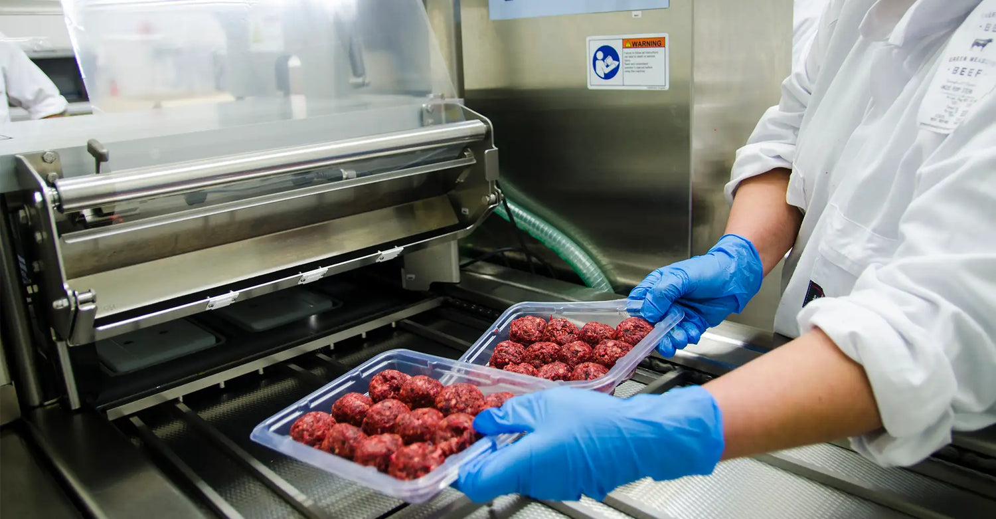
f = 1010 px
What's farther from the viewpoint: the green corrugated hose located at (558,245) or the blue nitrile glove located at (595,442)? green corrugated hose
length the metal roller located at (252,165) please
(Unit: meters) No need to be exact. 0.41
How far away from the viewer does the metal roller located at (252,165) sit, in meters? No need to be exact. 0.97
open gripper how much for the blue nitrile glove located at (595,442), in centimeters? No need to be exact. 8
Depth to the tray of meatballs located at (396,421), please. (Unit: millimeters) 855
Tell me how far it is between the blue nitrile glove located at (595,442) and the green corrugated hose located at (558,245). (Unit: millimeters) 694
